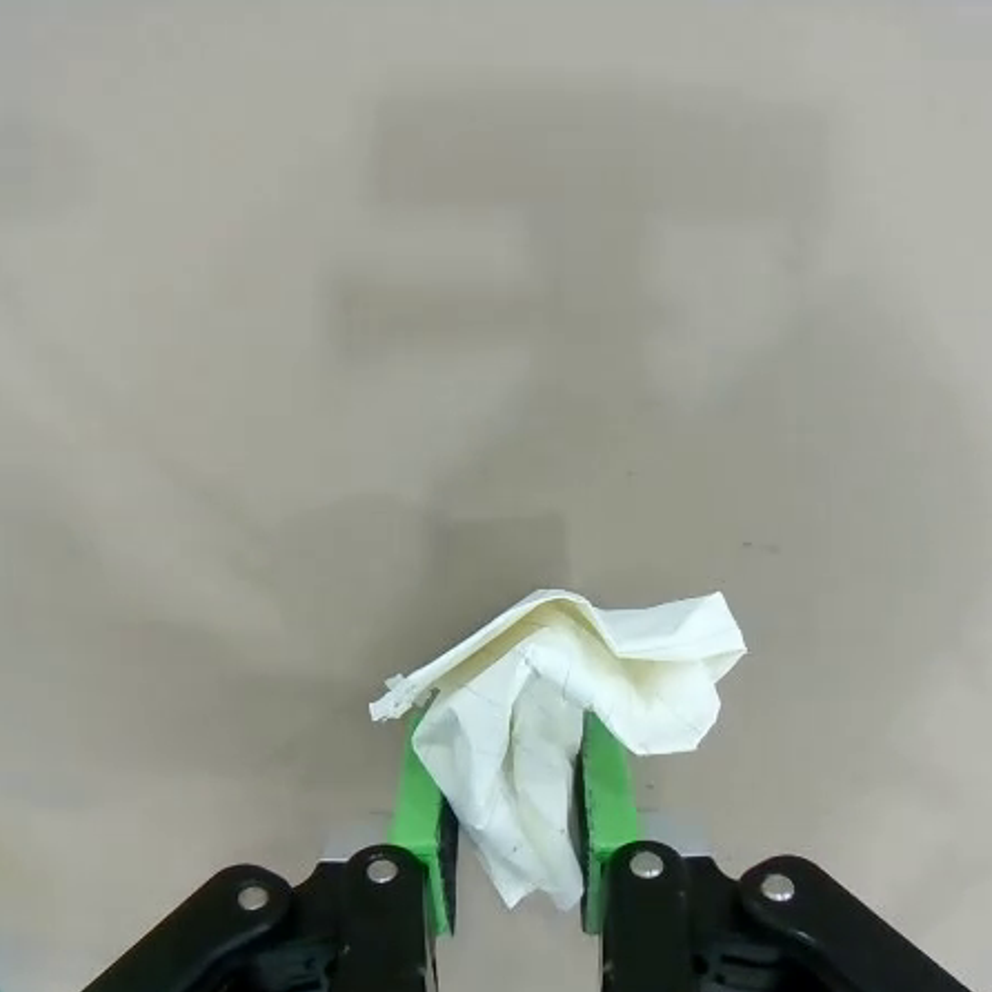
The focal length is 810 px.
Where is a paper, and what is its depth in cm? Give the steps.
Position in the image: (512, 690)
Edges: (456, 810), (730, 613)
Span in pixels = √((730 - 456)² + (810 - 613)²) = 337 px
Real span ≈ 5.3 cm
Distance from the camera = focal length · real span / span in pixels = 810 · 5.3 / 337 = 12.7 cm
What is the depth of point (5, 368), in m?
0.136
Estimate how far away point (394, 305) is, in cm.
13.2
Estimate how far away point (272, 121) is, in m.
0.123
